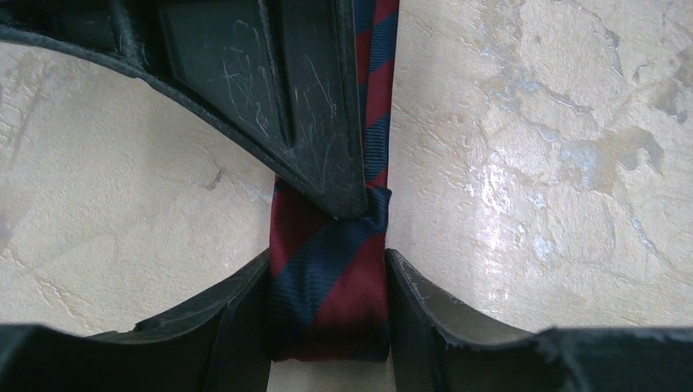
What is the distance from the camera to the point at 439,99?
0.560 feet

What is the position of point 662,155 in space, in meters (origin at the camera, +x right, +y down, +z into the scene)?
(0.143, -0.019, 0.161)

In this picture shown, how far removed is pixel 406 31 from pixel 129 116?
0.146 metres

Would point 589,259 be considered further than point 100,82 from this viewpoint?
No

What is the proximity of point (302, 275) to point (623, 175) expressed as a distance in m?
0.150

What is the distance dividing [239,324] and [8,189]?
16.3 cm

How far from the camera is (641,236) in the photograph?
0.153 m

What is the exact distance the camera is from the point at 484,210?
158 millimetres

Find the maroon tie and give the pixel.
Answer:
[323,270]

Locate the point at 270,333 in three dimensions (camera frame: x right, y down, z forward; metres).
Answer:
(-0.027, 0.045, 0.115)

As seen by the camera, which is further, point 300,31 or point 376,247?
point 376,247

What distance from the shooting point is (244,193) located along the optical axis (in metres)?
0.164

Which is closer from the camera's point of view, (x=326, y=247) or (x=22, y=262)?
(x=326, y=247)

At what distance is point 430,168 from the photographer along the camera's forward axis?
6.43 inches

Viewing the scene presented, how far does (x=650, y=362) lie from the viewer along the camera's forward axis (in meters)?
0.031

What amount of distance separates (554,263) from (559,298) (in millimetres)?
15

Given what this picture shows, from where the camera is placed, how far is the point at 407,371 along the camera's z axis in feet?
0.293

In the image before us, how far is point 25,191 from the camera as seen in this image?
0.167 metres
